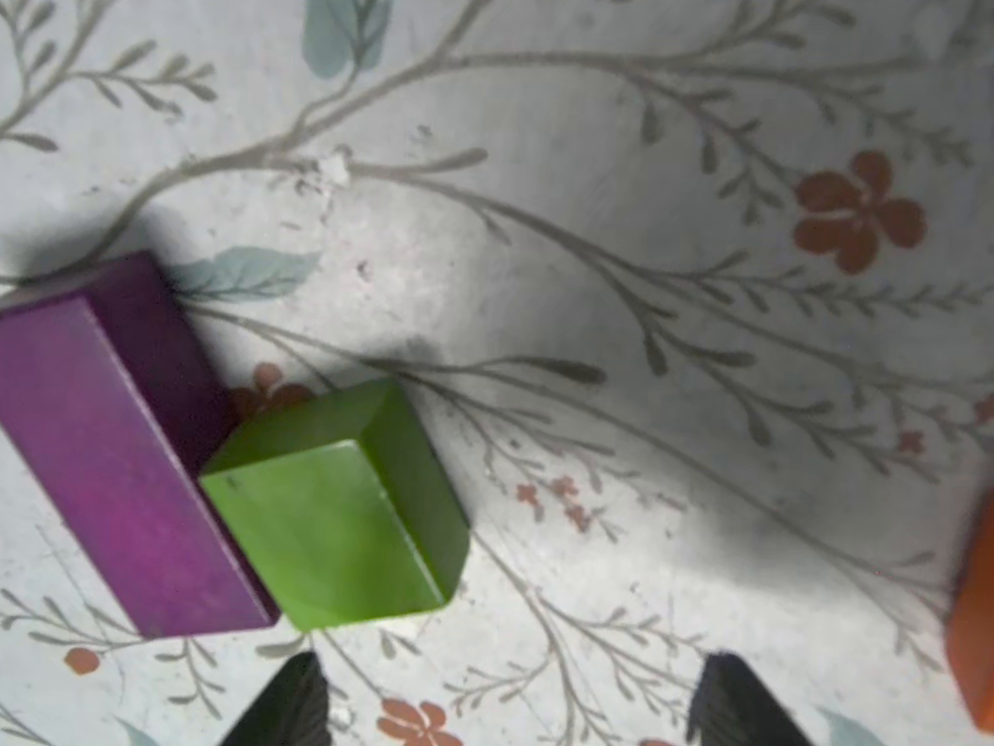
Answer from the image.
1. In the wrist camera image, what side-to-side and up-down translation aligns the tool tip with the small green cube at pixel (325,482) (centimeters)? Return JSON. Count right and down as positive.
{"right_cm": -2.8, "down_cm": -2.5}
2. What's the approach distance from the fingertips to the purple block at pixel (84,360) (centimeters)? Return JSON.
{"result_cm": 1.7}
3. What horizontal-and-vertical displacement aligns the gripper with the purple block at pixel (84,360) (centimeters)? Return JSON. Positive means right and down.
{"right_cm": -6.1, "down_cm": -4.0}
